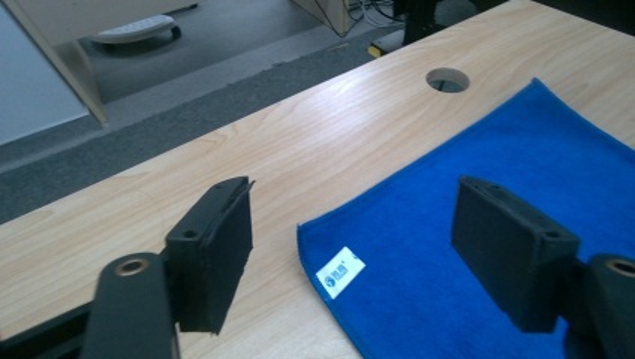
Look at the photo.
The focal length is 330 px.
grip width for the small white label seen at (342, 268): 0.8 in
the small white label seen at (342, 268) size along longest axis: 1.3 in
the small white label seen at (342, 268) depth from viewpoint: 9.3 in
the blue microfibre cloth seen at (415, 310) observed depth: 8.6 in
